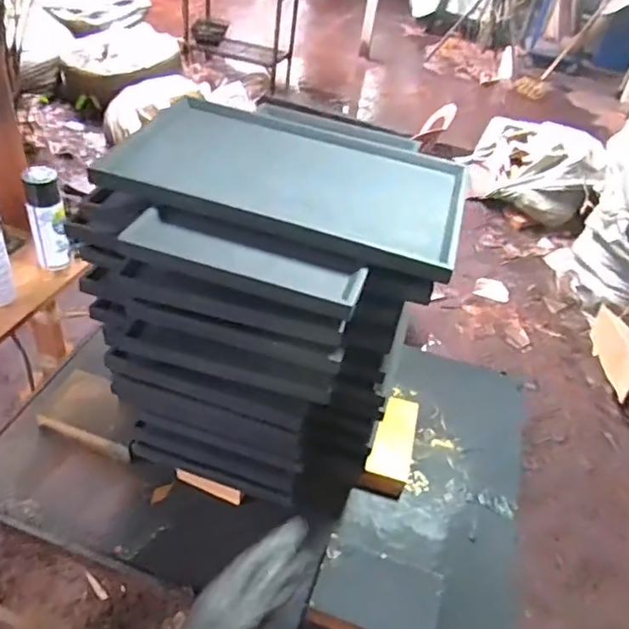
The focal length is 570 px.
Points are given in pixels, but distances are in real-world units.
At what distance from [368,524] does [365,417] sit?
21.8 cm

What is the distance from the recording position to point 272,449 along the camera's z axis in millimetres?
714

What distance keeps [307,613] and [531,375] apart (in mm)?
1836

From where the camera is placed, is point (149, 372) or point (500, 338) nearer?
point (149, 372)

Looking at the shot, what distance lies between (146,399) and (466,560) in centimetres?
52.3

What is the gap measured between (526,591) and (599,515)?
34.1 centimetres

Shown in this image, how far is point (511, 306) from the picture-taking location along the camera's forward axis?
2.769 m

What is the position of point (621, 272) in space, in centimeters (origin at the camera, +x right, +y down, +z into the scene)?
(136.1, -18.7, 253.0)

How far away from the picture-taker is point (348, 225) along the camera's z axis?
1.972 ft

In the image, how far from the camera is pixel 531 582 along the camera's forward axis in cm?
170.4

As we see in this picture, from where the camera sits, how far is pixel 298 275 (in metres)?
0.573

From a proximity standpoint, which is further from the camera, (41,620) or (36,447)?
(41,620)

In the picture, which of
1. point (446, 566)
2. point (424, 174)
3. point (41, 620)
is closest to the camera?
point (424, 174)

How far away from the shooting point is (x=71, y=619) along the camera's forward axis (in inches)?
56.56

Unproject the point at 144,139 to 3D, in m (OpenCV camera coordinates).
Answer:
(-0.205, -0.211, 0.684)

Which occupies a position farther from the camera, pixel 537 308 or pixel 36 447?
pixel 537 308

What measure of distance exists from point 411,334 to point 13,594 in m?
1.728

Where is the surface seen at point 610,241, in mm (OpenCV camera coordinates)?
(1335, -331, 2573)

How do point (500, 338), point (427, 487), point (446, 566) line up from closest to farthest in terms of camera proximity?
point (446, 566) < point (427, 487) < point (500, 338)

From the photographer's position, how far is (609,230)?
2.633 m

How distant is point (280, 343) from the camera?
1.986ft

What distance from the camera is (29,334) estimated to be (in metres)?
1.551

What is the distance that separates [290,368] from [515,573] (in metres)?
1.435
